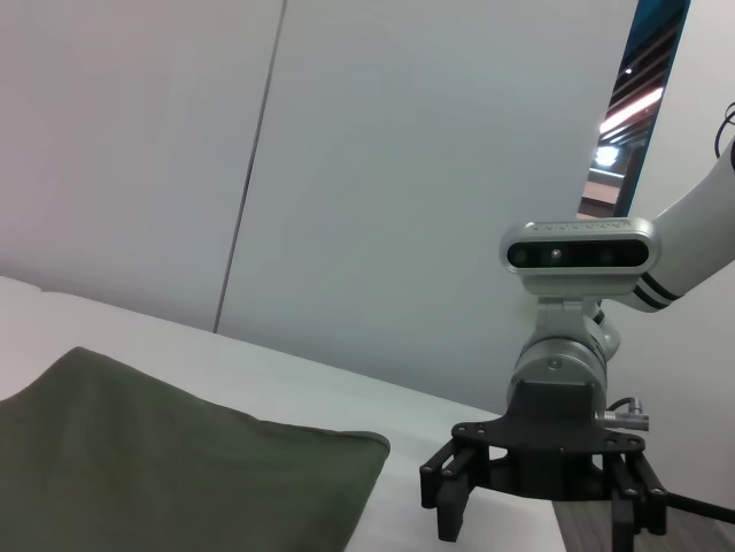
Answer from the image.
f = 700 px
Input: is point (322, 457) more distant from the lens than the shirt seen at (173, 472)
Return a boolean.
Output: true
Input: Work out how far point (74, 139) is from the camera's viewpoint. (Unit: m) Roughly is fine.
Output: It's 0.85 meters away.
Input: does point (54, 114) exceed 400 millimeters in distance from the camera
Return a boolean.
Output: true
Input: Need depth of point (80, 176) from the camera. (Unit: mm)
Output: Depth: 856 millimeters.
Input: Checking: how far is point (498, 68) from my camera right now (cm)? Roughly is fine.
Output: About 78 centimeters from the camera.
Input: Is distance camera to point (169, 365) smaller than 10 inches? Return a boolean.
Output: false
